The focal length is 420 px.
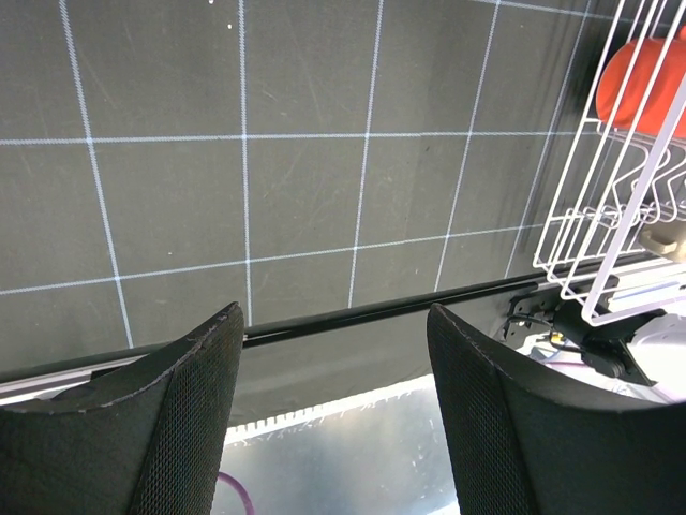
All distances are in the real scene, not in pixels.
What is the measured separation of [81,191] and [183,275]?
9.9 cm

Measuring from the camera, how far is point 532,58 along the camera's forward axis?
0.388 metres

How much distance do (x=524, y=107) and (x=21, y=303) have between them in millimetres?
469

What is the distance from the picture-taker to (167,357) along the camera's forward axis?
3.72 inches

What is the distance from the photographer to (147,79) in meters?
0.279

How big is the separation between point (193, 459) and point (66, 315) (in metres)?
0.302

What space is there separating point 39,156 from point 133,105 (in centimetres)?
7.0

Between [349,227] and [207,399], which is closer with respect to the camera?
[207,399]

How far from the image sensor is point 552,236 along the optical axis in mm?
517

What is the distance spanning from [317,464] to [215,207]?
1.234 ft

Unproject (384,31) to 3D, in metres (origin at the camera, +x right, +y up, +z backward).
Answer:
(0.031, 0.177, -0.324)

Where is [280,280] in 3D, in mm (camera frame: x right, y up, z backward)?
(-60, -19, -395)

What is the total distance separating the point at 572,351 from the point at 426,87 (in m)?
0.459

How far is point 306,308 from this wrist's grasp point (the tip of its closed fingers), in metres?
0.277

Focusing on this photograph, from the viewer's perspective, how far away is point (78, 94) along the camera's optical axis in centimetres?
26.8

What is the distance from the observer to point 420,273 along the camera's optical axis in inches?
18.16

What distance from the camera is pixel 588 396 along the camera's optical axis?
69 mm

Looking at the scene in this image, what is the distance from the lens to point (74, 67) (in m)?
0.261

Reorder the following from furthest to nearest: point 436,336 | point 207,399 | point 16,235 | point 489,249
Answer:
point 489,249 → point 16,235 → point 436,336 → point 207,399

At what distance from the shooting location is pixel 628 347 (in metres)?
0.462

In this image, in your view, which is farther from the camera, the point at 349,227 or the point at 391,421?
the point at 391,421

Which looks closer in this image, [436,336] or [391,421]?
[436,336]

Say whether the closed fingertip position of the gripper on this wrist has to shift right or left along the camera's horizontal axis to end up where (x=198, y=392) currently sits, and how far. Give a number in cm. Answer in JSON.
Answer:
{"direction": "left", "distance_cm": 3.1}

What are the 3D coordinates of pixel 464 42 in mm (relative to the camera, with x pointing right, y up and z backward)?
(102, 184, -354)

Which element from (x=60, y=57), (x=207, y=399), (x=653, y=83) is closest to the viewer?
(x=207, y=399)

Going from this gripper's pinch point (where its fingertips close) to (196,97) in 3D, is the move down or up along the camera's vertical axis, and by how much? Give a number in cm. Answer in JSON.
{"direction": "up", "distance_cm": 13.3}

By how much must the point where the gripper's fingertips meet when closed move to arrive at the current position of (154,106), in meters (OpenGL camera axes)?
(-0.127, 0.124, -0.139)
